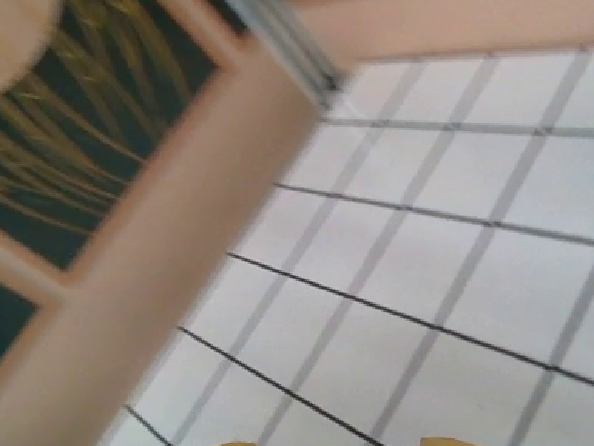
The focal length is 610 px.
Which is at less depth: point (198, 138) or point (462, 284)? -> Point (462, 284)
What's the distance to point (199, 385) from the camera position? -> 60.5 centimeters
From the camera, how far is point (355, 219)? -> 60.9 centimeters
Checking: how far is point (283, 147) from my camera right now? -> 83.3 centimeters
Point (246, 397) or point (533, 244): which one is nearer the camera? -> Point (533, 244)
